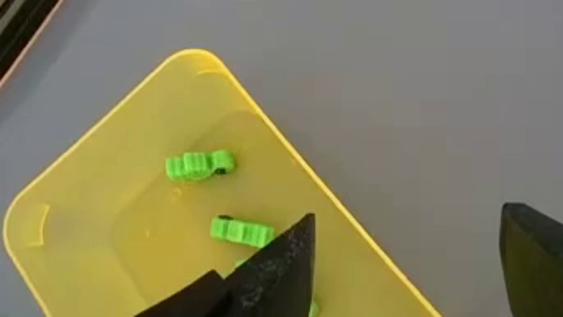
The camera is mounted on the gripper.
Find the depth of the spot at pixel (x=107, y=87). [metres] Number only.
0.336
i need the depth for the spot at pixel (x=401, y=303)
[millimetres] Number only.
258
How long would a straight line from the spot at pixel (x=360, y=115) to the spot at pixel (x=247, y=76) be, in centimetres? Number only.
7.1
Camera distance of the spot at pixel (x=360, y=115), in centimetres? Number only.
28.4
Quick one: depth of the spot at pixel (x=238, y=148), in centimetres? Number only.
29.8
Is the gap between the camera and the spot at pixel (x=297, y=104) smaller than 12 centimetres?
Nope.
